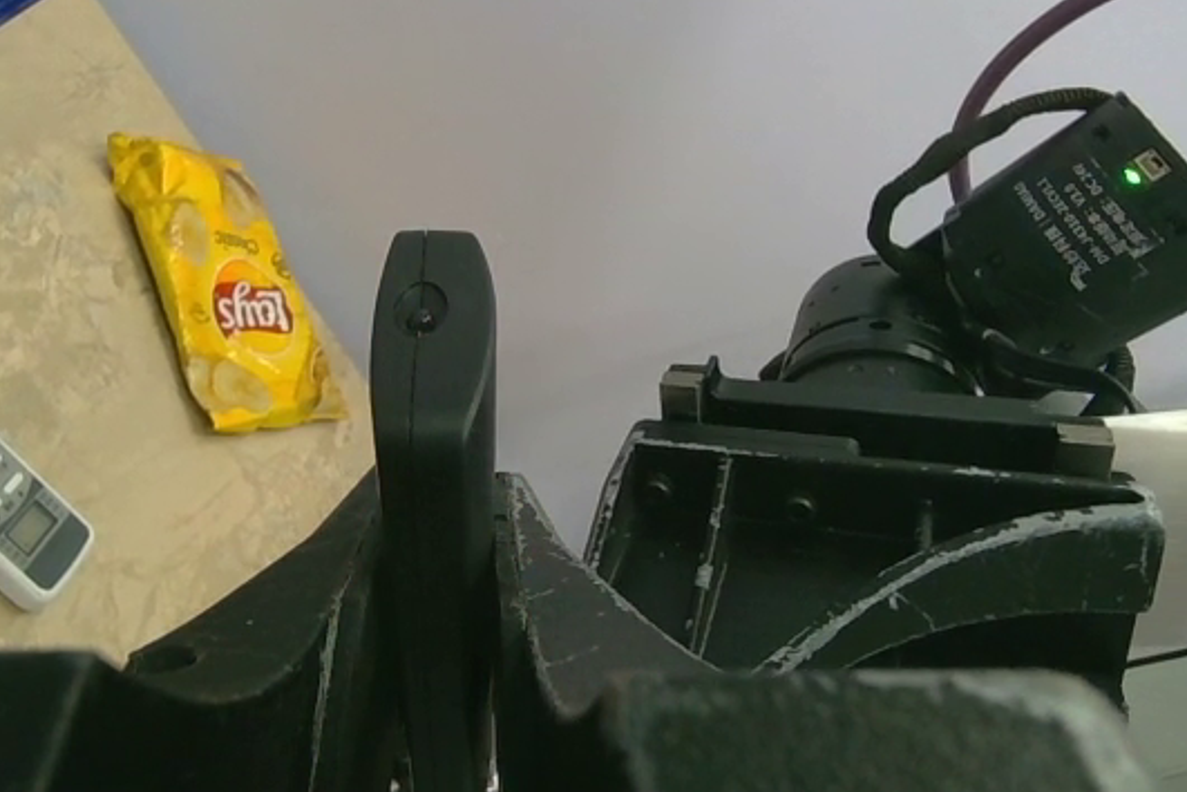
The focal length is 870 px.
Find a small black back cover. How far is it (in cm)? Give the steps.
Position in the image: (1071, 251)
Endpoints: (1024, 157), (1141, 332)
Size in pixels = √((1141 - 1024)² + (332 - 157)²) = 211 px
Physical size ≈ 5.2 cm
Depth = focal length × physical size / size in pixels = 870 × 5.2 / 211 = 21.4 cm
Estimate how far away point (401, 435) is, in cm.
8.5
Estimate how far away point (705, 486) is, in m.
0.187
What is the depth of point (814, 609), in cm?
16.5
